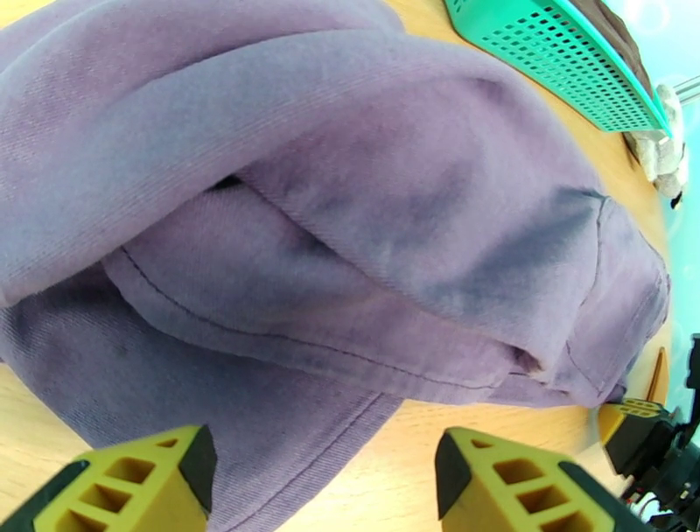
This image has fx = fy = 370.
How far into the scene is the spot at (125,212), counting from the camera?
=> approx. 85 millimetres
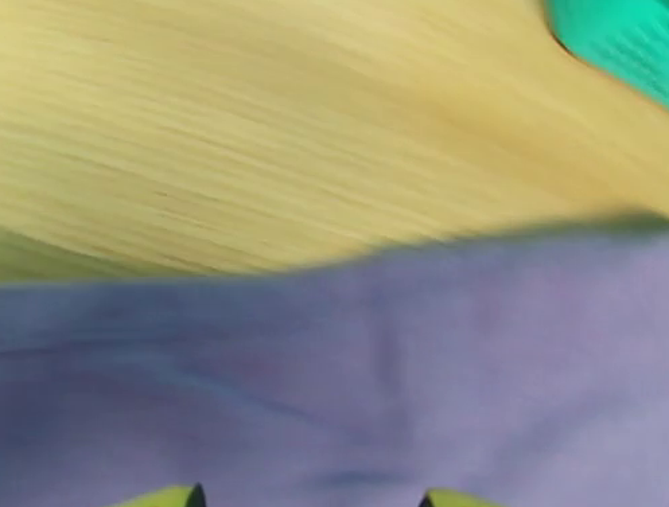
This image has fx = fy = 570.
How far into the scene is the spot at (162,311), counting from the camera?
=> approx. 179 millimetres
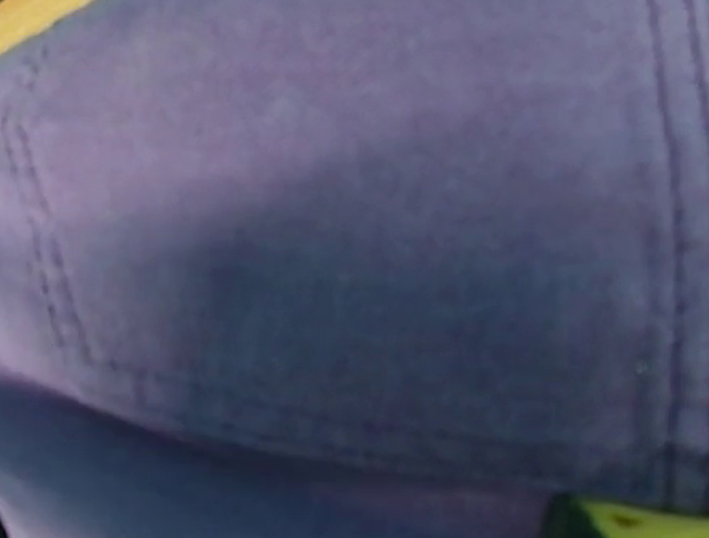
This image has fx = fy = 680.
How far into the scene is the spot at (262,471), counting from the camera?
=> approx. 125 millimetres
